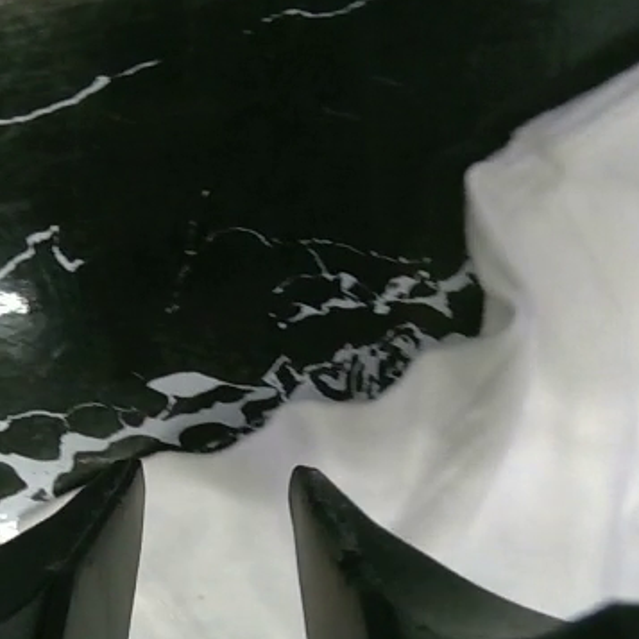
**how far sideways is the white cloth seen at (x=593, y=453) from the tool tip**
right by 4.1 in

**Robot self-check: advance 2 in in gripper direction; still short of the white cloth seen at (x=593, y=453)? True or false?**
false

